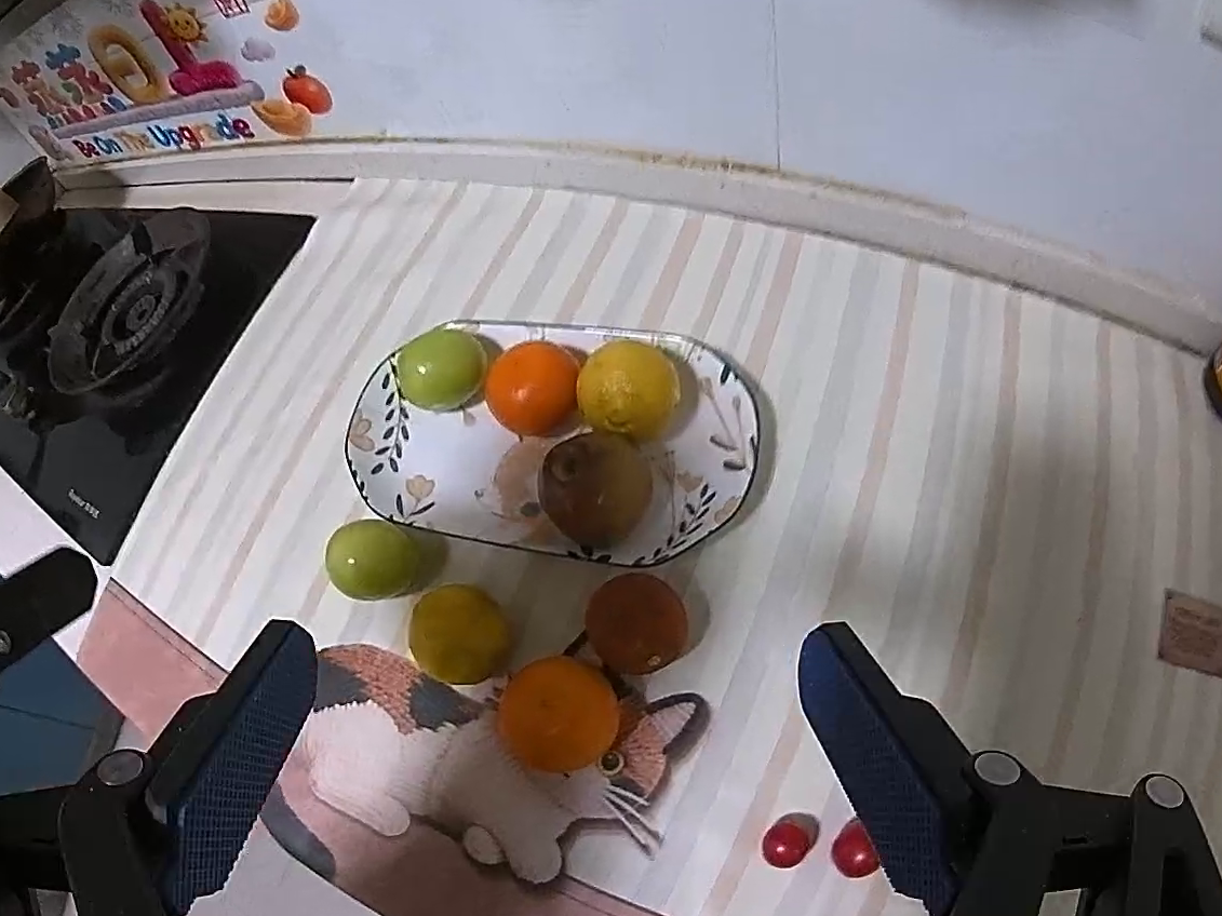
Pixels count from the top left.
Input: need width of the yellow citrus near (458,632)
[A] 4 cm
[B] 6 cm
Output: [B] 6 cm
Input: Which is nearer to us in this shot, the cat-print mat near (453,751) or the oval patterned plate near (388,459)?
[A] the oval patterned plate
[B] the cat-print mat
Output: [B] the cat-print mat
Input: Could you figure out which of the orange near (558,713) and the green apple near (374,562) is farther away?
[A] the orange
[B] the green apple
Output: [B] the green apple
Input: How far off is the yellow citrus near (458,632) from whoever took this picture?
[A] 35 cm
[B] 111 cm
[C] 20 cm
[D] 63 cm
Output: [A] 35 cm
